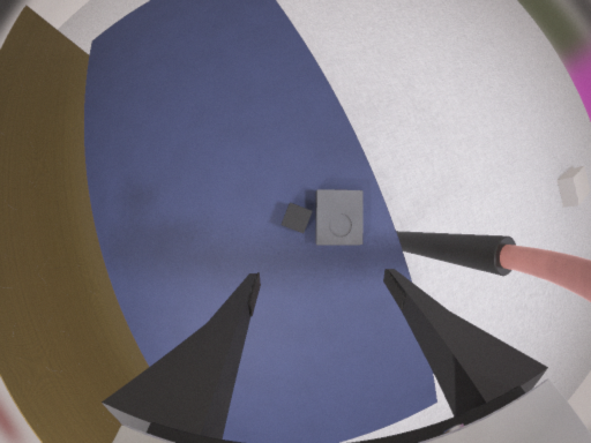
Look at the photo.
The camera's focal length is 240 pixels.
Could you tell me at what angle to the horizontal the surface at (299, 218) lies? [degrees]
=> 0
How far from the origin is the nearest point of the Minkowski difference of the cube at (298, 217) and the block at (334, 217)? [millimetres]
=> 7
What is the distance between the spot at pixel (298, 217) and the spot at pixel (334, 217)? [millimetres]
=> 59
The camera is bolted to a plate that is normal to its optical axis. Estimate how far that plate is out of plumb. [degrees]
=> 88
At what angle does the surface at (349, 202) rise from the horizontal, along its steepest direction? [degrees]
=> 0
